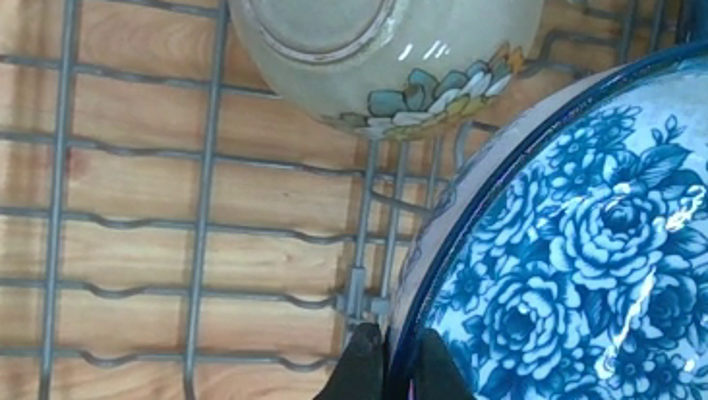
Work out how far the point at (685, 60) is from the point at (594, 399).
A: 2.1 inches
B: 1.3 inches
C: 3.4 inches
C
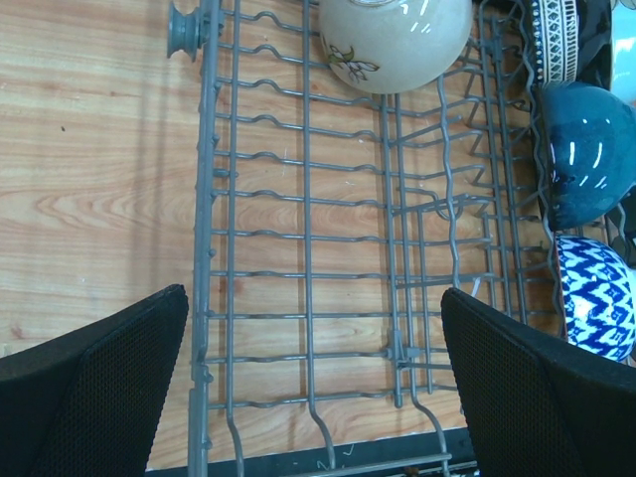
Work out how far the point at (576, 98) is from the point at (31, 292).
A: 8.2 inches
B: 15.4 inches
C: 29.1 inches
B
